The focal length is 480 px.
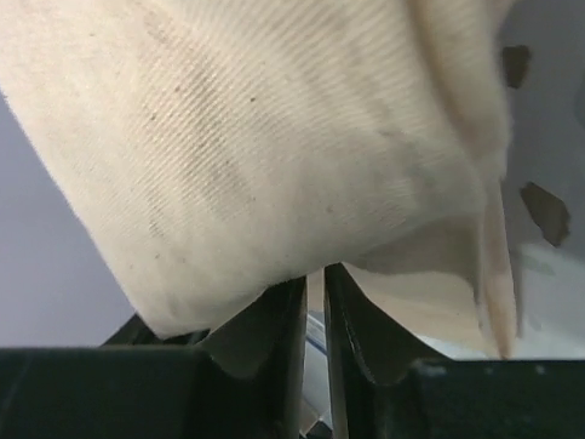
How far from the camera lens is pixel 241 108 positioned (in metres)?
0.086

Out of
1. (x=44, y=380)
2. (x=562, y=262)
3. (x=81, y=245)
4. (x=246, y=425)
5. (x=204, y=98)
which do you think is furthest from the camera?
(x=81, y=245)

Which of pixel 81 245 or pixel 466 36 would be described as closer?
pixel 466 36

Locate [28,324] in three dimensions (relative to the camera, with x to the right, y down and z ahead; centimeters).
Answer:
(-38.6, 15.3, 71.6)

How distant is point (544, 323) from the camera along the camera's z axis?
151 millimetres

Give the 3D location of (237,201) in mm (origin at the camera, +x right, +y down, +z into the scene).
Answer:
(-11, -4, 97)

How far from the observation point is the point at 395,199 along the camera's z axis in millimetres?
93

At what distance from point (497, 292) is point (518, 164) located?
0.173 ft

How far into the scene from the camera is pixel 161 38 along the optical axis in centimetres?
8.3

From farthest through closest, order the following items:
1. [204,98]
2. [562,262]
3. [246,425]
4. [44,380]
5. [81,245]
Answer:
[81,245] → [562,262] → [204,98] → [246,425] → [44,380]

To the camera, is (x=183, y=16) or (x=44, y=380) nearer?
(x=44, y=380)

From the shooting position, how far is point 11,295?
69.1 cm

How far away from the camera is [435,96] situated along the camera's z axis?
83 millimetres

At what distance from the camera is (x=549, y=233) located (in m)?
0.122

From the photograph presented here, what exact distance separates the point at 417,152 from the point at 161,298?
0.073 metres

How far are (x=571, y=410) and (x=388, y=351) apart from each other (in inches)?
1.88

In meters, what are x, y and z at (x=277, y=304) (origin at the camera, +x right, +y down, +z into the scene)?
(-0.003, 0.019, 0.105)

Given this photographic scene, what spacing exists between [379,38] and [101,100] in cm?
5.6

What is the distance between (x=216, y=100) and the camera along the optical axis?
86 millimetres

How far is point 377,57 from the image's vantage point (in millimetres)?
77

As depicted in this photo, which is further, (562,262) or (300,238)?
(562,262)

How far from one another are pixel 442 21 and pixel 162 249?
2.96 inches
